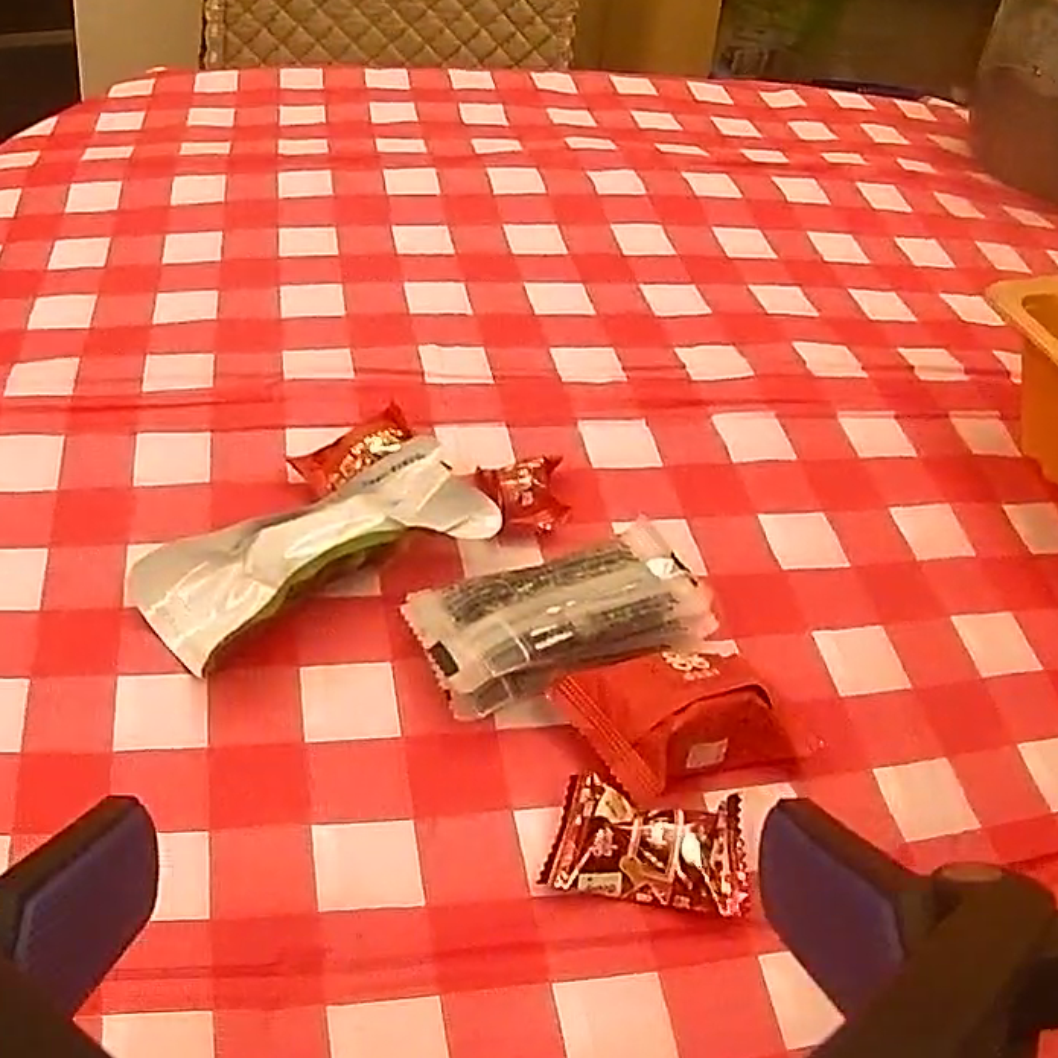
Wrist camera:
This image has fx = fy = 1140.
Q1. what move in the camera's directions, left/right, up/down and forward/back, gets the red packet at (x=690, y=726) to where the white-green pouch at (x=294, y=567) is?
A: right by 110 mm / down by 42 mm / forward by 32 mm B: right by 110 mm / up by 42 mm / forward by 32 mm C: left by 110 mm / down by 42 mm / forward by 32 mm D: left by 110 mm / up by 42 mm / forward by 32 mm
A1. D

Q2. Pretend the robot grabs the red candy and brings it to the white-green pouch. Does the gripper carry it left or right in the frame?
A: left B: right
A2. A

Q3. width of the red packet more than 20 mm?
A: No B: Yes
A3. B

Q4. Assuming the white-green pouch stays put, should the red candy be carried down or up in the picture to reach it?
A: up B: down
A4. A

